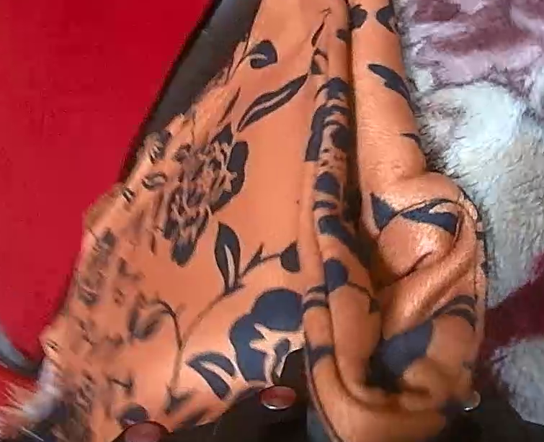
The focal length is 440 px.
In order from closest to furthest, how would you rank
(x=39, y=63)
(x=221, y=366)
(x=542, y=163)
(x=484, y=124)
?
(x=542, y=163) < (x=484, y=124) < (x=221, y=366) < (x=39, y=63)

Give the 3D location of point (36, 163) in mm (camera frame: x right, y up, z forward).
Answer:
(-386, 84, 642)

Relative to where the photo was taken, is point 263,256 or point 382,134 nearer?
point 382,134

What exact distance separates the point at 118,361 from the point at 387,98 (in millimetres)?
187

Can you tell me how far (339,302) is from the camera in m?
0.09

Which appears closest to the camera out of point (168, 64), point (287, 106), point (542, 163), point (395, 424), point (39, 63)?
point (395, 424)

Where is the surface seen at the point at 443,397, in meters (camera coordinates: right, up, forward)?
(0.033, -0.036, 0.079)

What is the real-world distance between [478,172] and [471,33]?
6.3 cm

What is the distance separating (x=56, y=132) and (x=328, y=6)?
547 millimetres

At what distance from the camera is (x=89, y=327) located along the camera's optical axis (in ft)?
1.01

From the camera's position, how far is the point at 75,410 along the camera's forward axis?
0.28m

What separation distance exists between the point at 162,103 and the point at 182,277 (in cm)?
36.2

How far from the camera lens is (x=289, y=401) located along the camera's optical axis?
9.0 centimetres

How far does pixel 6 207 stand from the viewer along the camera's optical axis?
2.361ft

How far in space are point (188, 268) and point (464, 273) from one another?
0.13 m

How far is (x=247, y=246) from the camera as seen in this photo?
0.16m

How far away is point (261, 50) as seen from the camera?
9.10 inches

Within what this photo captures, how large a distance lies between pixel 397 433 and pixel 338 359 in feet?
0.06

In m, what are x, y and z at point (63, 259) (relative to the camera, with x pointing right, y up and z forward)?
(-0.360, -0.069, 0.698)

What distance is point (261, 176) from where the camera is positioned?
17.0cm

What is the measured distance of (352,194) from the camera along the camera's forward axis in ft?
0.38

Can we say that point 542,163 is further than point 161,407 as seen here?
No

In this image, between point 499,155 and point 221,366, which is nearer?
point 499,155
